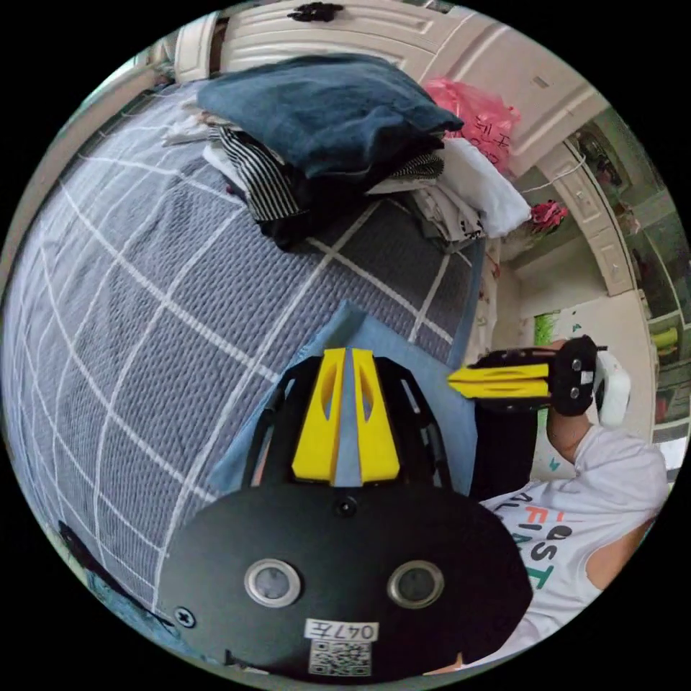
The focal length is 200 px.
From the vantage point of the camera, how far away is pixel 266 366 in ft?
0.717

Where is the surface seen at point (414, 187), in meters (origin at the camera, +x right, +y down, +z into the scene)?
(0.108, -0.268, 0.258)

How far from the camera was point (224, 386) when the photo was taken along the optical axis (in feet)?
0.666

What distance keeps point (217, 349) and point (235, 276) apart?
0.307ft

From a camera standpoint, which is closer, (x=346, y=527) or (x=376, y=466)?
(x=346, y=527)

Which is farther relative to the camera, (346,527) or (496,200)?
(496,200)

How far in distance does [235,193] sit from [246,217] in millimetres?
60

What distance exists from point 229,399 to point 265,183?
23.3 centimetres

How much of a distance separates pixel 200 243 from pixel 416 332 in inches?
13.03

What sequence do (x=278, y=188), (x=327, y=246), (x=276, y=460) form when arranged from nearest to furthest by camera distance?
(x=276, y=460) → (x=278, y=188) → (x=327, y=246)

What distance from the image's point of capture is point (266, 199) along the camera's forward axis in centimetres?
16.4

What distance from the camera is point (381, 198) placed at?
0.961 ft

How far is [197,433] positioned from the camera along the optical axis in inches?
7.27

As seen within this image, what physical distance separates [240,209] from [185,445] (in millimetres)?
325

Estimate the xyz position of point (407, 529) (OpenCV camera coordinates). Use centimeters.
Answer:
(1.5, 4.7, 4.0)

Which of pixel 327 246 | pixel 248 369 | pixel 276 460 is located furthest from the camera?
pixel 327 246

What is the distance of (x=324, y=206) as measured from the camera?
19.0 centimetres

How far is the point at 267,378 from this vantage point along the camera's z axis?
0.712ft

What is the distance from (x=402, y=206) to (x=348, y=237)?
0.142 meters

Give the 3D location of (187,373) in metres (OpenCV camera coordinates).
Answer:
(-0.189, 0.026, 0.192)

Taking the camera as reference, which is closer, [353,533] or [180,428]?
[353,533]

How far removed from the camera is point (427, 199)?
0.908ft

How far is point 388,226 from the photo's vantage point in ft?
0.955
